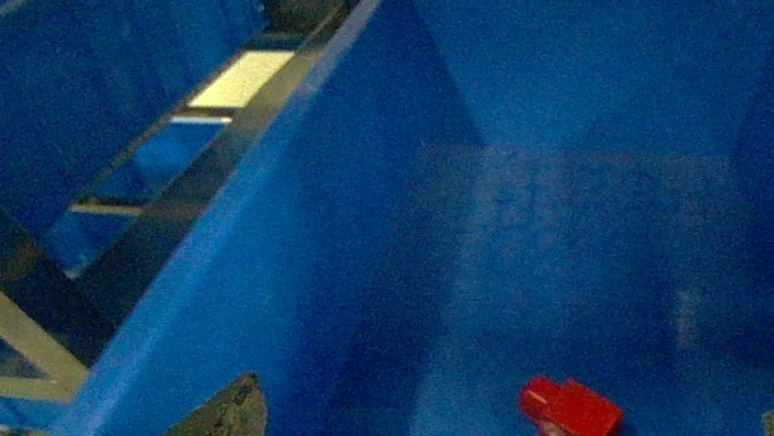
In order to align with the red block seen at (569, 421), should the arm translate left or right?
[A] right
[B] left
A
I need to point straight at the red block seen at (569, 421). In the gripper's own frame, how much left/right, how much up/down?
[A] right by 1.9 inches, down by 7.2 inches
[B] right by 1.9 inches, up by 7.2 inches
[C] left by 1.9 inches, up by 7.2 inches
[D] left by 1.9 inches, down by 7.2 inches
A
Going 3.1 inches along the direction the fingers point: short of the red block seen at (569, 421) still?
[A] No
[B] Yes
B
